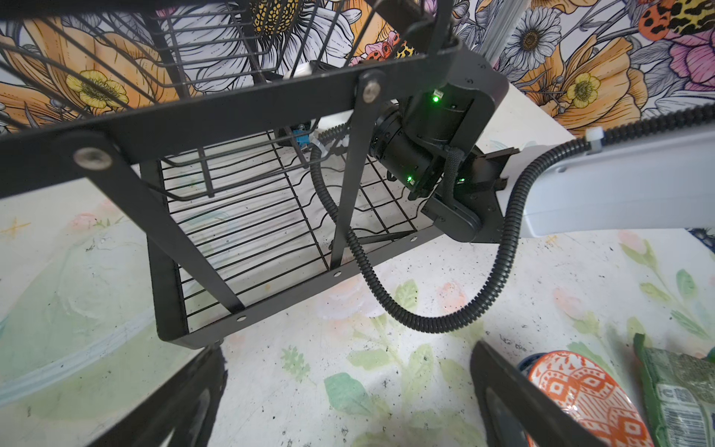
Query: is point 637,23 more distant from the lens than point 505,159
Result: yes
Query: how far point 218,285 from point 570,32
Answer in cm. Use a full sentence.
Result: Between point 218,285 and point 570,32, the distance is 77.9 centimetres.
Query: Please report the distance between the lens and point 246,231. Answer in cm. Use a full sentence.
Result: Judging by eye, point 246,231 is 32.7 centimetres from the camera.
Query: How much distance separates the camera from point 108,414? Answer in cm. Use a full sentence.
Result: Point 108,414 has a depth from the camera of 22.4 centimetres.
